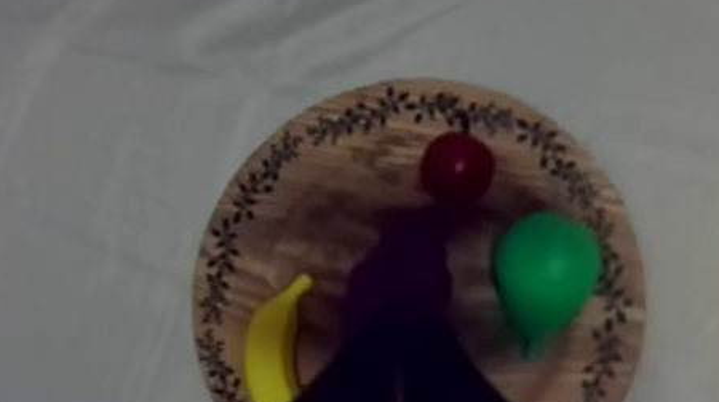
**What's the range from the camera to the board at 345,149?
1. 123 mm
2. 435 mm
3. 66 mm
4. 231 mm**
2. 435 mm

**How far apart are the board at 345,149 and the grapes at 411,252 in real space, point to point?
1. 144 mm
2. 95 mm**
2. 95 mm

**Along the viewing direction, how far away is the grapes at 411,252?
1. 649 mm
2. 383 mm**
2. 383 mm

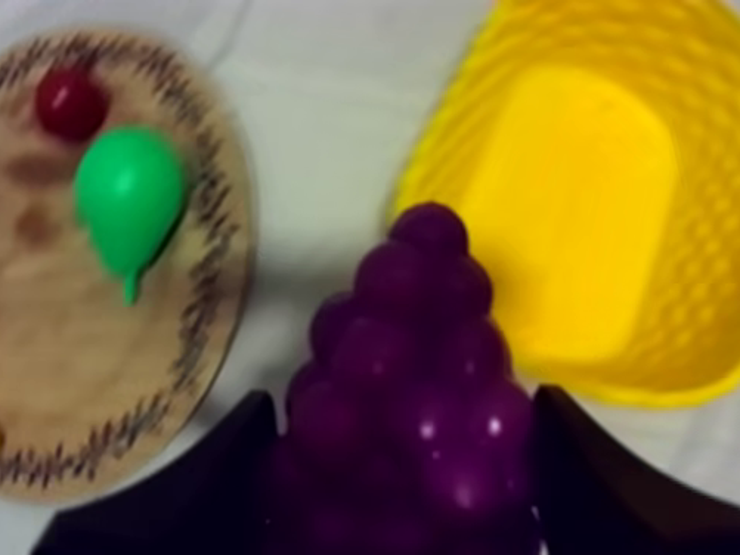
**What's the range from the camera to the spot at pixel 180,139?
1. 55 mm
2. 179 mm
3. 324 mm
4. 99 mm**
3. 324 mm

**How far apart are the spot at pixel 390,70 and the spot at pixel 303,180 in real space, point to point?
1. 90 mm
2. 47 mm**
1. 90 mm

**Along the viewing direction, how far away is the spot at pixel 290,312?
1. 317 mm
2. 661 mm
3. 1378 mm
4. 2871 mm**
1. 317 mm

